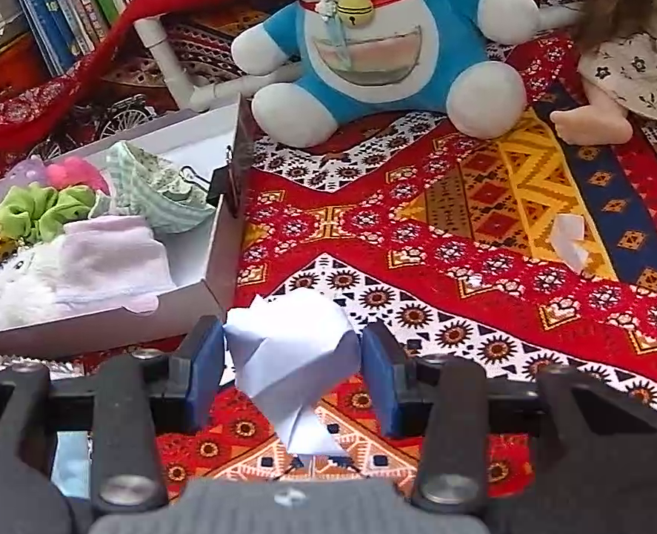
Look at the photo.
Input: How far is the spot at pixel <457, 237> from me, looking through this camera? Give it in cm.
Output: 29.2 centimeters.
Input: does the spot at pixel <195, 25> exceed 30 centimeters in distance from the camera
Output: Yes.
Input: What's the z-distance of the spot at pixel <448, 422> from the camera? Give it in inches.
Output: 3.1 inches.
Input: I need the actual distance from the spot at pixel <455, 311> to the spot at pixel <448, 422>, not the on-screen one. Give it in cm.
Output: 18.6 centimeters.
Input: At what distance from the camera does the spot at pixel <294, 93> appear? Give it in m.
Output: 0.385 meters.
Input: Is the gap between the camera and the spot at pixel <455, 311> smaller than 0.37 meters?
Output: Yes.
